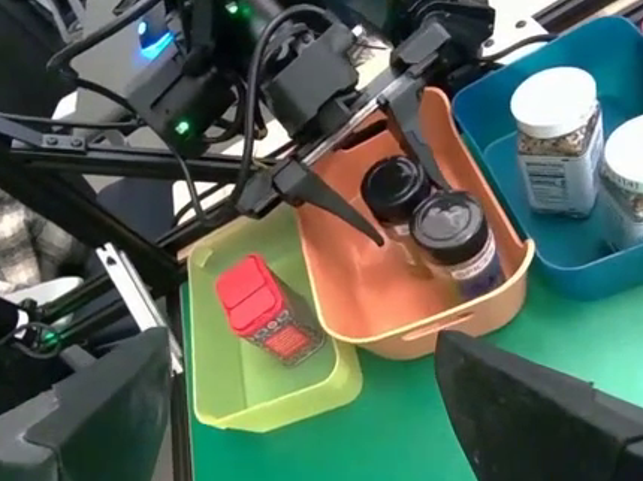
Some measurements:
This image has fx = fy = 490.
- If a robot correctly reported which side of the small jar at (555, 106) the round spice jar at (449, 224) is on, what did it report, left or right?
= left
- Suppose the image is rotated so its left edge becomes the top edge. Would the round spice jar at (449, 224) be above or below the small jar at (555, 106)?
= above
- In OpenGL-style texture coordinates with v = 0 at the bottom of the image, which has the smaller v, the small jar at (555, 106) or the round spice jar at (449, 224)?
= the round spice jar
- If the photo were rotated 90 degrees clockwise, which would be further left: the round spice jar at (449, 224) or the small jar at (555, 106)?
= the round spice jar
